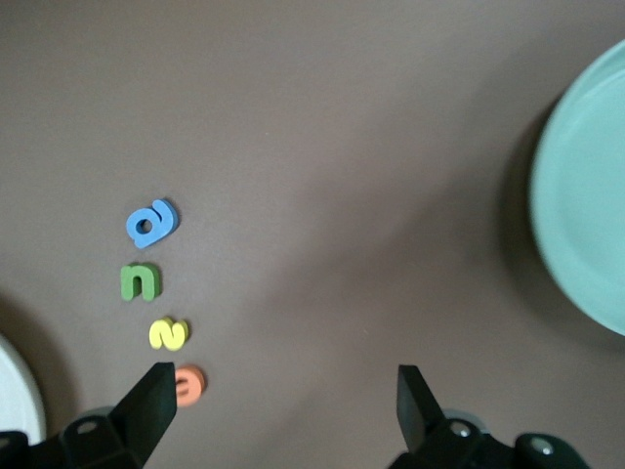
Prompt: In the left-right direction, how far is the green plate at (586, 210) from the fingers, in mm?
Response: Close to 190 mm to the right.

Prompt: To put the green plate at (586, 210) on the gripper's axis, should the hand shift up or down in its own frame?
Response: The gripper should go up.

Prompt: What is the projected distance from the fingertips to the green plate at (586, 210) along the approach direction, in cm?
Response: 8.9 cm in the pointing direction.

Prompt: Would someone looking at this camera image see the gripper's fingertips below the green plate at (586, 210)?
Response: Yes.

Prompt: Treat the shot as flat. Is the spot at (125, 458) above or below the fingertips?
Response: In the shot, the spot at (125, 458) is below the fingertips.

